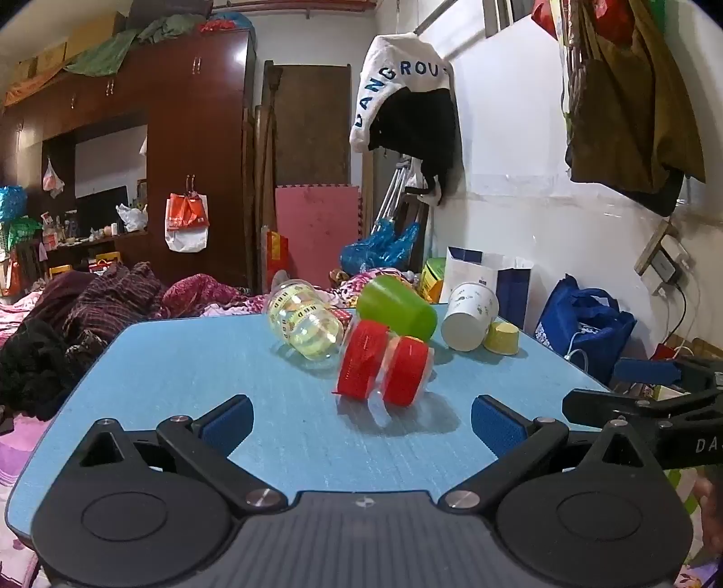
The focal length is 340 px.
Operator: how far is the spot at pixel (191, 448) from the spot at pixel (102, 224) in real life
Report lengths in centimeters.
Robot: 302.1 cm
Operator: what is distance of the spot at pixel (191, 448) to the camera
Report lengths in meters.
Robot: 0.077 m
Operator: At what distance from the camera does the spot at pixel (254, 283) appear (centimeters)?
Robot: 245.7 cm
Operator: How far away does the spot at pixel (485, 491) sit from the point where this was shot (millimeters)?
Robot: 62 mm
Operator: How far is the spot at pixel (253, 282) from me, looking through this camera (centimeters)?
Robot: 245.7 cm
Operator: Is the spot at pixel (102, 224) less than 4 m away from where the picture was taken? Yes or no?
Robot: yes
